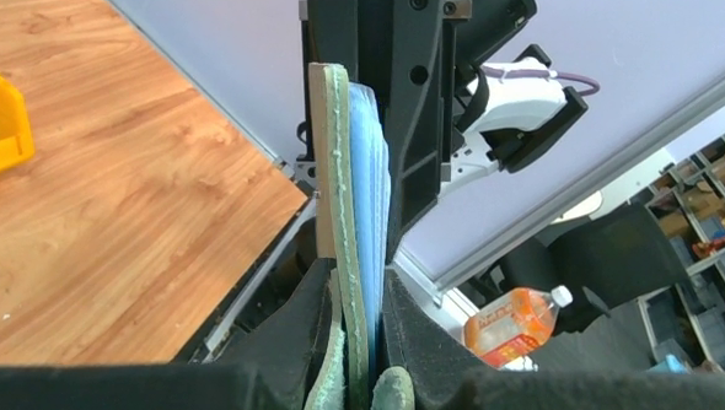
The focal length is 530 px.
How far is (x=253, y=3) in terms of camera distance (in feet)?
2.854

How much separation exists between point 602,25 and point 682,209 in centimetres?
545.6

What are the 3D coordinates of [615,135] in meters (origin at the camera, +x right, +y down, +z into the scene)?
(0.394, -0.108, 0.822)

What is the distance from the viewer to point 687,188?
5523 millimetres

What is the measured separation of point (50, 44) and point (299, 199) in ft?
1.347

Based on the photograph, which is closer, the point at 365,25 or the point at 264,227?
the point at 365,25

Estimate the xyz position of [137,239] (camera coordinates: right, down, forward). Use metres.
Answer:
(-0.260, 0.040, 0.610)

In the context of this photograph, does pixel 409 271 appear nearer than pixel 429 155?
No

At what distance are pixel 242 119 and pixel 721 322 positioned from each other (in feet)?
15.461

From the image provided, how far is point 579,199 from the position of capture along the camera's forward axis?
86.4cm

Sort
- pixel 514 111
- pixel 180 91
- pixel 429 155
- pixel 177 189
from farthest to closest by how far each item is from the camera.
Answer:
pixel 180 91, pixel 177 189, pixel 514 111, pixel 429 155

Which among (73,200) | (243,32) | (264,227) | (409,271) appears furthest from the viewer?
(409,271)

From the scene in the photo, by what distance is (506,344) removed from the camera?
2.909 ft

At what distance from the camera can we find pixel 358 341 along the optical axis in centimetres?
9.8

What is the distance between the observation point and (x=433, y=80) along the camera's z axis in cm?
23.3

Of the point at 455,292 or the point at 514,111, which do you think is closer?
the point at 514,111

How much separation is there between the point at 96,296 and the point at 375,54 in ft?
1.454

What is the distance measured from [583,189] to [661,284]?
72.27 inches

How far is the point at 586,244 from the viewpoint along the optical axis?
2737 mm

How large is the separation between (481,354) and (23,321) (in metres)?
0.697

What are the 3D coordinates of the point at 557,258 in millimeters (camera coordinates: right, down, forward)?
(1028, 282, 2793)

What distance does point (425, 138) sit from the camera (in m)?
0.238

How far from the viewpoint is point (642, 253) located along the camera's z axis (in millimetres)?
2512
